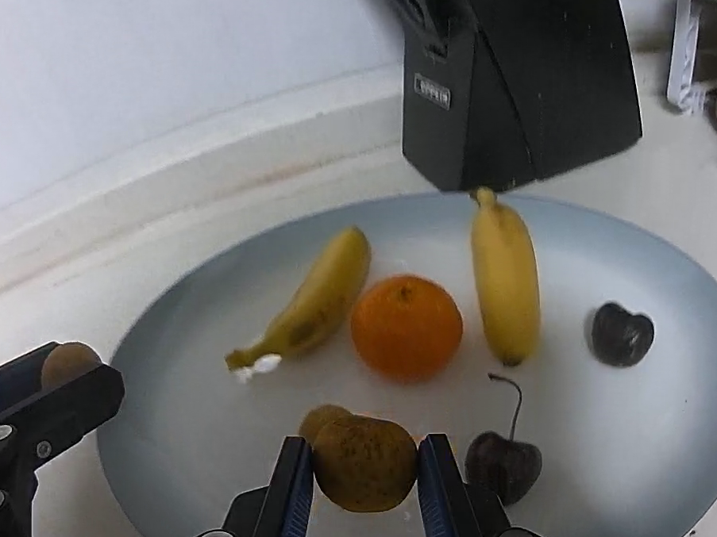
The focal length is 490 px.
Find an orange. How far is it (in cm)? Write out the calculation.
Location: (406, 324)
Endpoints: (356, 303), (455, 352)
Size in pixels = √((455 − 356)² + (352 − 303)²) = 110 px
Actual size ≈ 4.7 cm
Distance from the camera = focal length × actual size / size in pixels = 490 × 4.7 / 110 = 20.9 cm
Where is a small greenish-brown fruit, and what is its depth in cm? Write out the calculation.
Location: (363, 457)
Endpoints: (364, 416), (364, 512)
Size in pixels = 512 − 416 = 96 px
Actual size ≈ 2.4 cm
Distance from the camera = focal length × actual size / size in pixels = 490 × 2.4 / 96 = 12.2 cm
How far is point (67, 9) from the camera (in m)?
0.235
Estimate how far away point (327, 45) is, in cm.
31.3
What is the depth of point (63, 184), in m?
0.324
